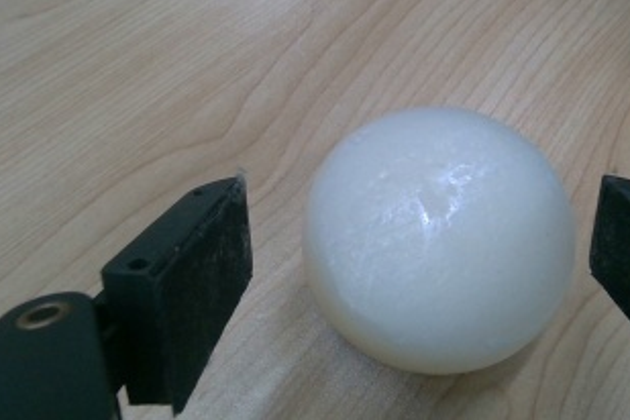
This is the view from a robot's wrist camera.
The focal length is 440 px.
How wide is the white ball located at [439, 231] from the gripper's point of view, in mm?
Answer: Close to 62 mm.
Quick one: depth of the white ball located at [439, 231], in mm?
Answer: The camera is 96 mm from the white ball located at [439, 231].
